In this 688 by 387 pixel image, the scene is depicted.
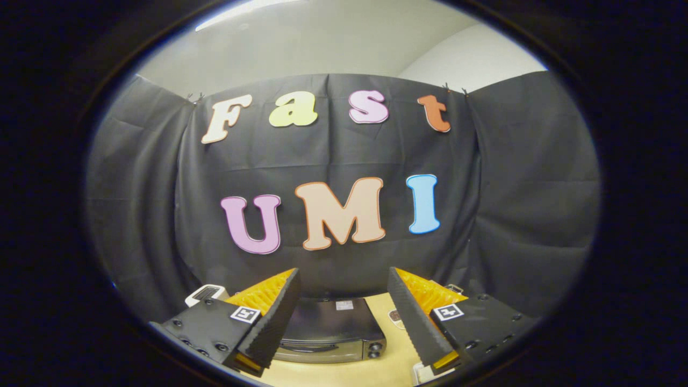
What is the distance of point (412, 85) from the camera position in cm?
77.6

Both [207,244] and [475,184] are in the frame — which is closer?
[207,244]

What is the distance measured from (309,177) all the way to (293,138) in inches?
8.40

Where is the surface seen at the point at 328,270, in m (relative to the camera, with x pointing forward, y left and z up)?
(0.715, 0.086, -0.353)

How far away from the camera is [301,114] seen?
0.694 m

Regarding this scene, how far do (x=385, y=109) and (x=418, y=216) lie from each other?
61.7 centimetres

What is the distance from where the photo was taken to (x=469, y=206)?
0.826 meters

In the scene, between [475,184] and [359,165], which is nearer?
[359,165]

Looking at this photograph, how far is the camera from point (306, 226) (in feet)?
2.293

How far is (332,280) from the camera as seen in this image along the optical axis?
71.8 cm

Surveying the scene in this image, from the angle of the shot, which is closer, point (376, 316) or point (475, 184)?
point (376, 316)

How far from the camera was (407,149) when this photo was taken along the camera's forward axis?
760mm

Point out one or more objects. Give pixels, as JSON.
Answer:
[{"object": "pale wooden table", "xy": [384, 371]}]

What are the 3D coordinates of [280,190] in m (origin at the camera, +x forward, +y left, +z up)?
(0.681, 0.274, 0.047)

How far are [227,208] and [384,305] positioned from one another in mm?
857

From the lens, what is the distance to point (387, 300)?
0.679 meters

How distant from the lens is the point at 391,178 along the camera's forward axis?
2.451ft

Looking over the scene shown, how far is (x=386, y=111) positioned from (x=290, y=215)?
71.5cm
